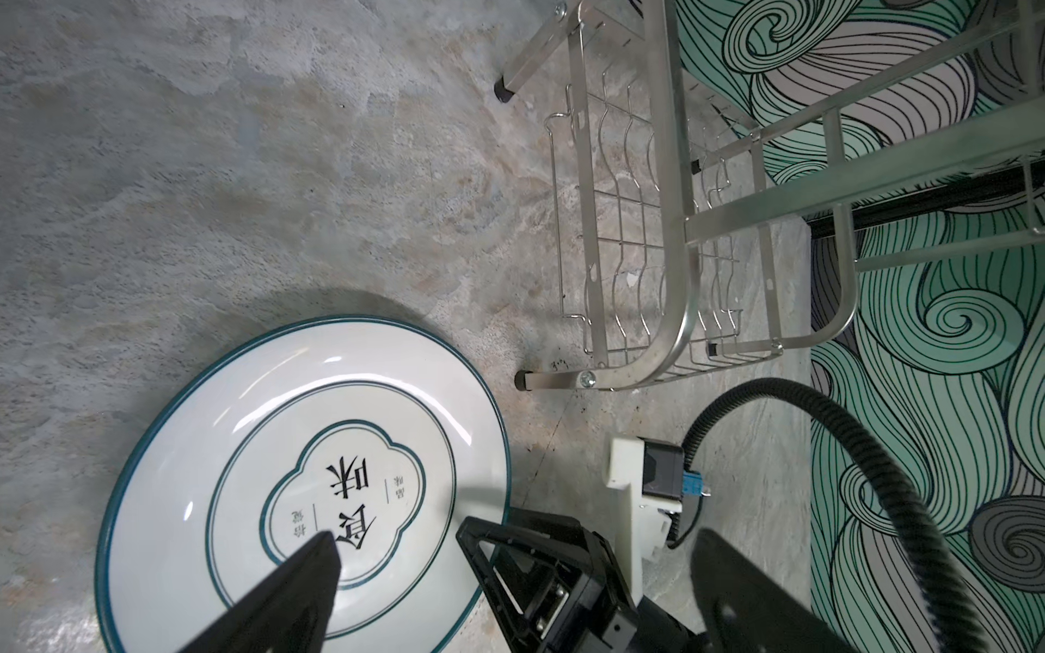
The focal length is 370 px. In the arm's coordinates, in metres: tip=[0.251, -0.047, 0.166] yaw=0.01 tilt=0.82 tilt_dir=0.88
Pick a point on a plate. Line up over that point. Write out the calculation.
Plate: pixel (339, 429)
Spot straight below the gripper: (363, 454)
Gap right in the image ≈ -0.014 m
Gap up in the image ≈ 0.015 m
Image right, in the arm's axes = (cos(yaw), sin(yaw)) = (cos(0.01), sin(0.01)) = (1.000, 0.010)
Image up, in the arm's axes = (-sin(yaw), cos(yaw)) = (-0.010, 1.000)
Move = gap right × image right + gap up × image up = -0.014 × (1.000, 0.010) + 0.015 × (-0.010, 1.000) = (-0.014, 0.015) m
New position = tip + move = (0.251, -0.047) + (-0.014, 0.015) = (0.237, -0.032) m
Length of the move = √((-0.014)² + 0.015²) = 0.021 m
Lined up before moving (within 0.02 m)? 0.021 ≥ 0.02, so no
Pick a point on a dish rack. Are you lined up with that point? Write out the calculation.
Dish rack: pixel (687, 320)
Spot straight below the gripper: (363, 454)
Gap right in the image ≈ 0.115 m
Gap up in the image ≈ 0.068 m
Image right, in the arm's axes = (cos(yaw), sin(yaw)) = (cos(0.01), sin(0.01)) = (1.000, 0.010)
Image up, in the arm's axes = (-sin(yaw), cos(yaw)) = (-0.010, 1.000)
Move = gap right × image right + gap up × image up = 0.115 × (1.000, 0.010) + 0.068 × (-0.010, 1.000) = (0.114, 0.069) m
New position = tip + move = (0.251, -0.047) + (0.114, 0.069) = (0.365, 0.022) m
Length of the move = √(0.114² + 0.069²) = 0.133 m
Lined up (within 0.02 m)? 0.133 ≥ 0.02, so no
